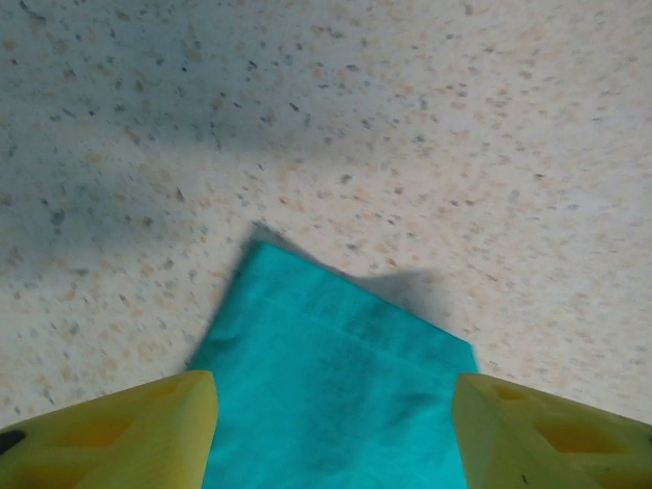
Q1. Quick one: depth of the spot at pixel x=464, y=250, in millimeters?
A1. The depth is 175 millimeters.

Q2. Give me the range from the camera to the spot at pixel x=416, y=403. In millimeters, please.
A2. The spot at pixel x=416, y=403 sits about 153 millimeters away.

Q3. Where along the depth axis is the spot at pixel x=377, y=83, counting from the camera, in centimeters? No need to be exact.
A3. Looks like 15 centimeters.

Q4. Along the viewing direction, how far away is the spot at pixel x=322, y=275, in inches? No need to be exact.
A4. The camera is 6 inches from the spot at pixel x=322, y=275.

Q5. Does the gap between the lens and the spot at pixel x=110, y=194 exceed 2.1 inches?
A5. Yes.

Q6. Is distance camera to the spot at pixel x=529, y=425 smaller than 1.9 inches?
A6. No.

